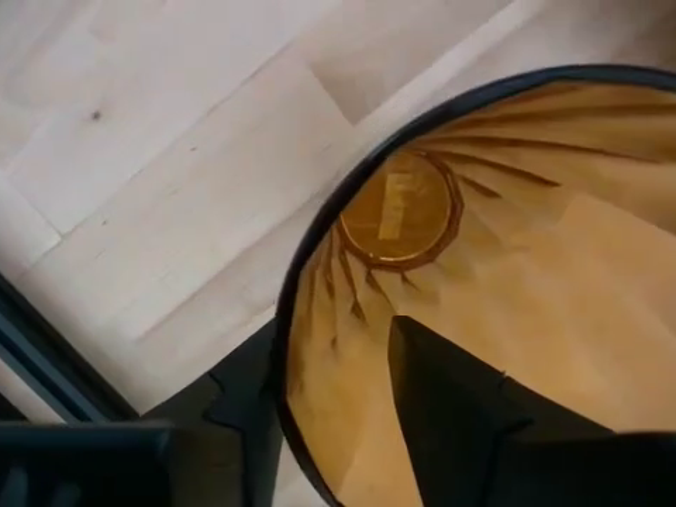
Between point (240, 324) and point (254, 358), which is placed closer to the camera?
point (254, 358)

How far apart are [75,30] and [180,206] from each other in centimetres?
9.1

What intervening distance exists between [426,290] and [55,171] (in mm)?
192

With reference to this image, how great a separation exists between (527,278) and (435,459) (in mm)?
171

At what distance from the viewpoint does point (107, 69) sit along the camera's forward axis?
0.202 metres

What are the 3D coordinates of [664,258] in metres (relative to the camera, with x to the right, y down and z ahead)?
(0.156, 0.002, 0.231)

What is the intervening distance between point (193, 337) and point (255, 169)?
0.315ft

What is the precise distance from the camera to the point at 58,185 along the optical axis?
0.215m

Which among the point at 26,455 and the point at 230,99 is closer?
the point at 26,455

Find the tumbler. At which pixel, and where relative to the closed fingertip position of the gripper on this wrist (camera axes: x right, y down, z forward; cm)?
[399,211], offset (2.7, -4.0, 11.0)

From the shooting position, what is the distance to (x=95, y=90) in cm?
20.4

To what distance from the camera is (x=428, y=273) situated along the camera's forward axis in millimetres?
230

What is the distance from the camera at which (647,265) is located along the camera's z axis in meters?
0.232

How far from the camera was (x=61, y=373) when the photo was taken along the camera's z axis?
22.8cm

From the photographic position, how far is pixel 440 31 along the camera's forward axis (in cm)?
20.6

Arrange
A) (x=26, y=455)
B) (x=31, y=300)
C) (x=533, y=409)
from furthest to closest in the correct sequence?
(x=31, y=300) > (x=533, y=409) > (x=26, y=455)

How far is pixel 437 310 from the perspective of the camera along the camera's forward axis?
23.2cm

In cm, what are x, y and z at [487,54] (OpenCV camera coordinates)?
(6.7, -8.9, 21.0)
